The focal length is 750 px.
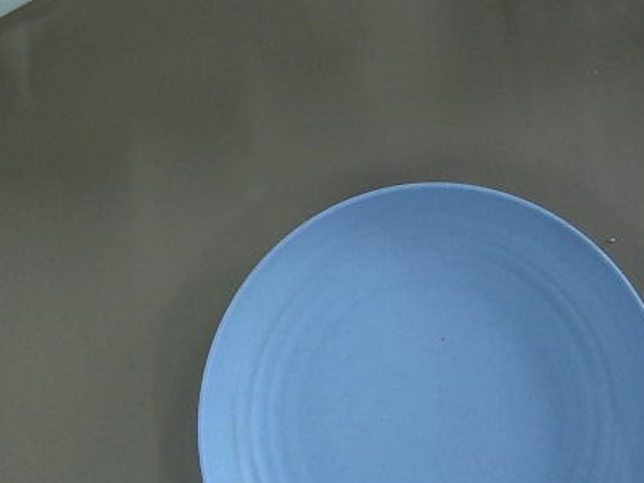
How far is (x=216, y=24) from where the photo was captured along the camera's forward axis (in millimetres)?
405

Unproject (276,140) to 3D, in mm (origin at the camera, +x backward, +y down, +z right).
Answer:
(-397, -53, -24)

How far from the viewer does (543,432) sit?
37.0cm

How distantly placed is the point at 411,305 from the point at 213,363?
4.05 inches

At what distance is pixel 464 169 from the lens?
1.288ft

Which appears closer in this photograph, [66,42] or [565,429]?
[565,429]

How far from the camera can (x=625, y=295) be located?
0.358 metres

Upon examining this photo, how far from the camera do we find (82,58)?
0.404 m

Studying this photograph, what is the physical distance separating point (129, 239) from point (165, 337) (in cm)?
5.4

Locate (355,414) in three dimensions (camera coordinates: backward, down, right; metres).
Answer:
(-0.375, 0.087, 0.017)

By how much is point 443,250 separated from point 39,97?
226 mm

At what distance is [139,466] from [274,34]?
234 millimetres

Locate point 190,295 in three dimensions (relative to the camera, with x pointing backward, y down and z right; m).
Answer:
(-0.387, 0.028, -0.067)

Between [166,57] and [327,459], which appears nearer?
[327,459]

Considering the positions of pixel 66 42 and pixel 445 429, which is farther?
pixel 66 42

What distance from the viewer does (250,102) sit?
15.73 inches

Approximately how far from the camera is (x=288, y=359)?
0.377 metres

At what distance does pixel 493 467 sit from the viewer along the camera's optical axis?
369 millimetres

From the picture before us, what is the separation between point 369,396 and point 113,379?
0.129 meters

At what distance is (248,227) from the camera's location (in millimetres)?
391

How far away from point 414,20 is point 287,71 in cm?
7.4
